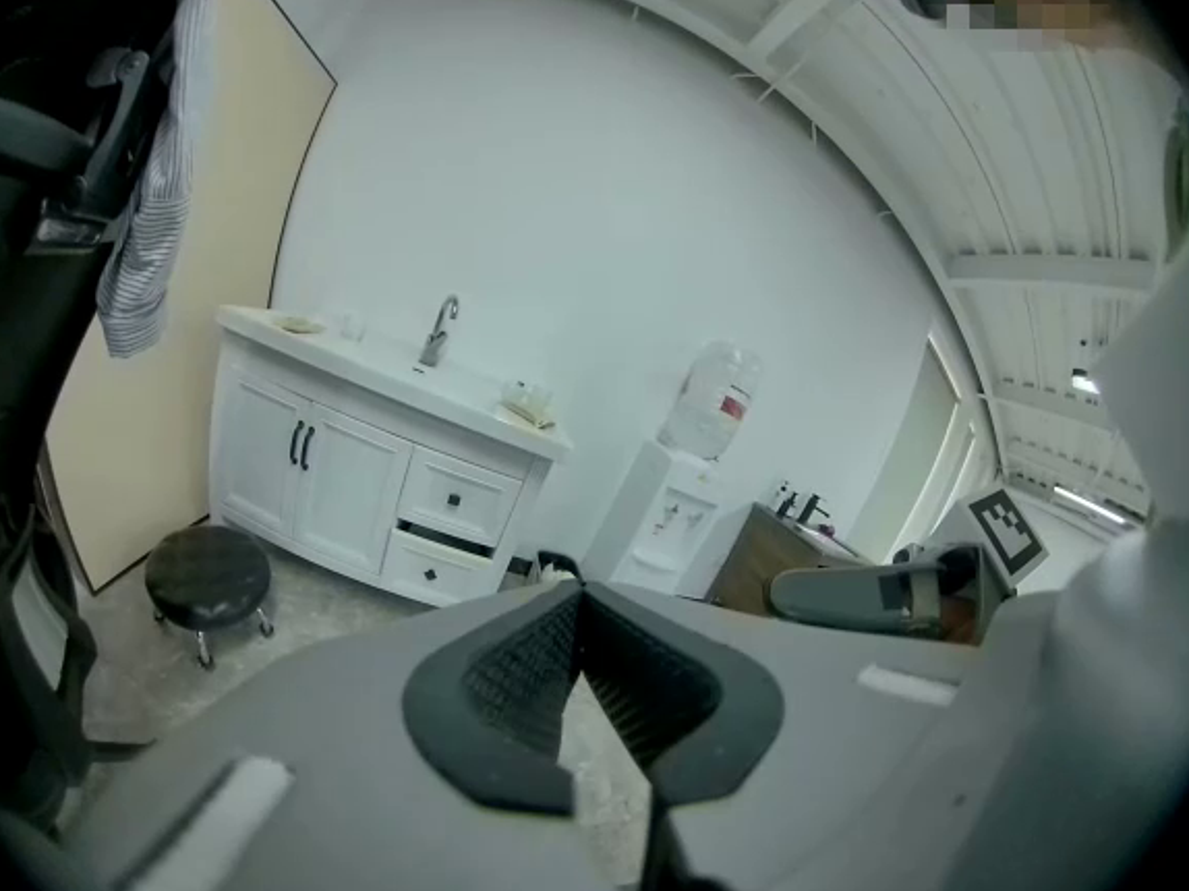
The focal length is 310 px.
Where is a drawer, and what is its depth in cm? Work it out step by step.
Position in the image: (456, 498)
Edges: (407, 482), (508, 515)
Apparent size = sqrt((508 - 407)^2 + (515 - 482)^2) = 106 px
Physical size: about 27.4 cm
Distance from the camera = focal length * physical size / apparent size = 310 * 27.4 / 106 = 80.1 cm
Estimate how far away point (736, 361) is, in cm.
108.1
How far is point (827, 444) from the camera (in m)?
1.535
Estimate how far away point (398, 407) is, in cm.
67.7
